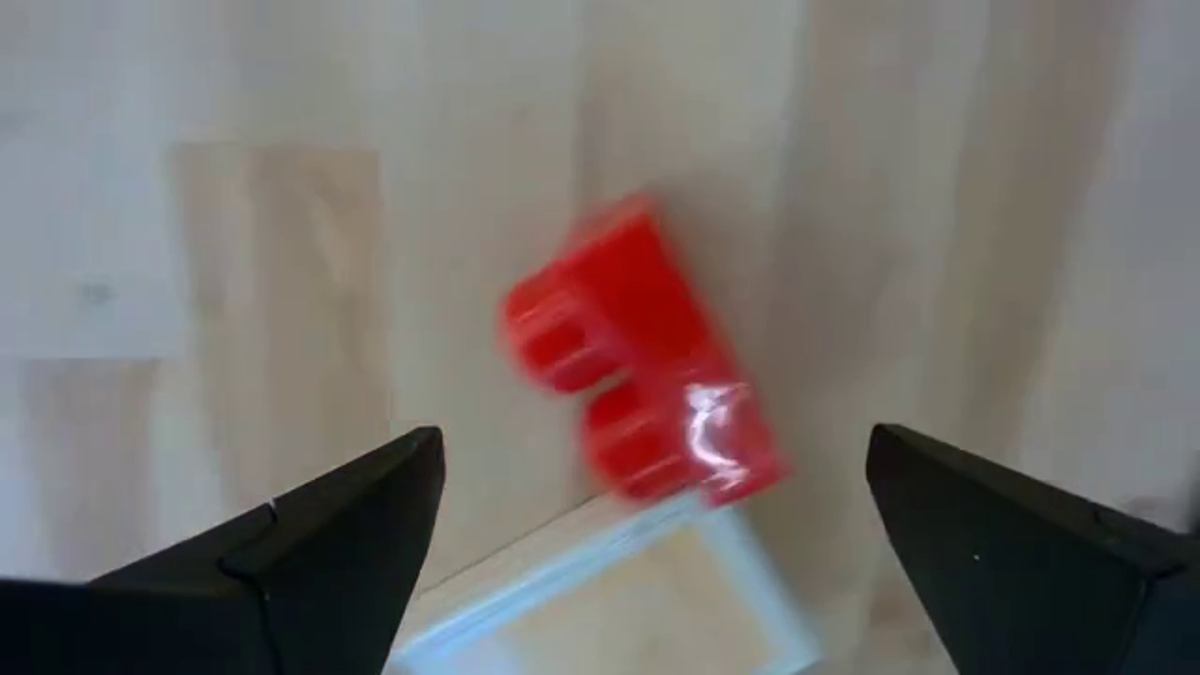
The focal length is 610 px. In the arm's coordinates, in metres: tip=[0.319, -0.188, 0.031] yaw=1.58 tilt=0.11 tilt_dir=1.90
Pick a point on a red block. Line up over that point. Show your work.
Red block: pixel (638, 383)
Where the gripper would land: (647, 413)
Gap right in the picture ≈ -0.002 m
Gap up in the picture ≈ 0.007 m
Picture right, in the arm's axes = (cos(yaw), sin(yaw)) = (cos(1.58), sin(1.58)) = (-0.009, 1.000)
Picture up, in the arm's axes = (-sin(yaw), cos(yaw)) = (-1.000, -0.009)
Move = gap right · picture right + gap up · picture up = -0.002 · (-0.009, 1.000) + 0.007 · (-1.000, -0.009) = (-0.007, -0.002) m
New position = tip + move = (0.319, -0.188) + (-0.007, -0.002) = (0.312, -0.190) m
Distance to move = √((-0.007)² + (-0.002)²) = 0.007 m
Lined up to begin with (within 0.02 m)? 0.007 < 0.02, so yes
